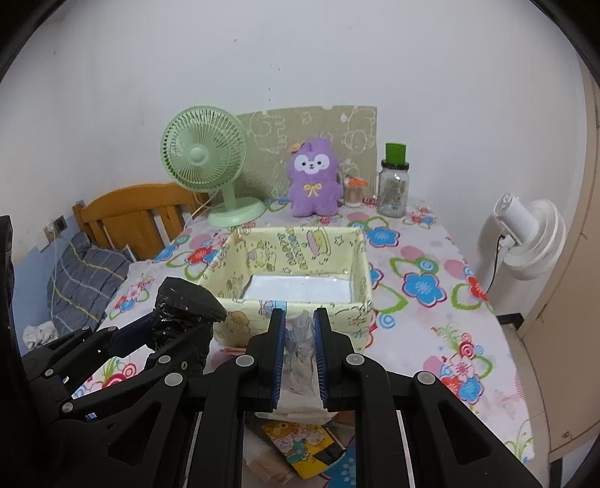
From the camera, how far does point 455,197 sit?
24.16 inches

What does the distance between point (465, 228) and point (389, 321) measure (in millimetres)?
625

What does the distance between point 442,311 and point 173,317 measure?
1.136 ft

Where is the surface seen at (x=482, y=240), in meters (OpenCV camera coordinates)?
(0.701, -0.063, 0.673)

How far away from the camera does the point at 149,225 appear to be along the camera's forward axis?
32.38 inches

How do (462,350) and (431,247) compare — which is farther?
(431,247)

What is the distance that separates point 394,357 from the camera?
0.823 ft

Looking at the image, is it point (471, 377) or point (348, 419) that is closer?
point (348, 419)

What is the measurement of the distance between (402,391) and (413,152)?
0.689 metres

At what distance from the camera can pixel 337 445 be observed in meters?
0.160

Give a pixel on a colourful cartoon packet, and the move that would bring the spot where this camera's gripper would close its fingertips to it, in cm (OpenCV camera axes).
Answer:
(300, 447), offset (0.1, 13.6, 2.9)

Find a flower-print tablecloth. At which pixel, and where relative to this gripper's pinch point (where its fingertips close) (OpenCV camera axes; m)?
(424, 285), offset (0.211, 0.011, 0.217)

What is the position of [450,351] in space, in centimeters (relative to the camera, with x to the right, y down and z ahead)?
(20.2, 12.4, 24.0)

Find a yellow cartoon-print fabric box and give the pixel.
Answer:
(353,270)

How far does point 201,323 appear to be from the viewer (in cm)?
13.9

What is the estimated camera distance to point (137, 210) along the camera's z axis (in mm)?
784

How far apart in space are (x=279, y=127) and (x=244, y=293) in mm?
492

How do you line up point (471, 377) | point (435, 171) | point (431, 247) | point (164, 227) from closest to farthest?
point (471, 377) < point (431, 247) < point (435, 171) < point (164, 227)

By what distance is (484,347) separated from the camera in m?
0.227

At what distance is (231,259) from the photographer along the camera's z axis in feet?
1.072
